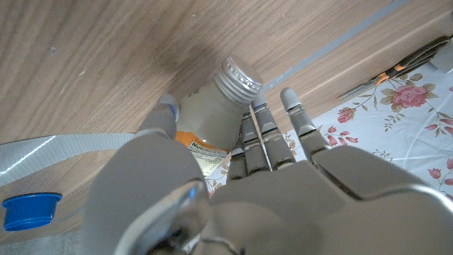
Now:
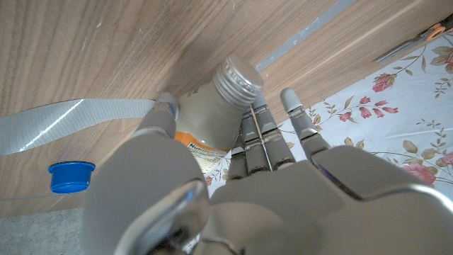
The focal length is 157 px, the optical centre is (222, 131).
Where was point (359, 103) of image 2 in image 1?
[327, 131]
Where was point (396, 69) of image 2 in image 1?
[355, 104]
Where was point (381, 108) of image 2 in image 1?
[344, 137]
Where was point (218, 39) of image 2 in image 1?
[202, 83]
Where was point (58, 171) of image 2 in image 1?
[15, 205]
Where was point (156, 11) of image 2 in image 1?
[143, 63]
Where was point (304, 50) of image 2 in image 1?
[280, 91]
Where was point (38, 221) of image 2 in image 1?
out of view
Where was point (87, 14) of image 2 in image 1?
[70, 65]
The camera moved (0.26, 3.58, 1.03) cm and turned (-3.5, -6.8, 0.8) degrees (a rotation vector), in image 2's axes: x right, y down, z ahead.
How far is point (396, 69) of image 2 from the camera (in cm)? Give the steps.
Match in image 1: (355, 104)
Lens distortion: small, but non-square pixels can throw off triangulation
Depth ~ 36.3 cm
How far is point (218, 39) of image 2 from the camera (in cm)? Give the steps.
Match in image 1: (202, 83)
Lens distortion: small, but non-square pixels can throw off triangulation
Depth ~ 19.9 cm
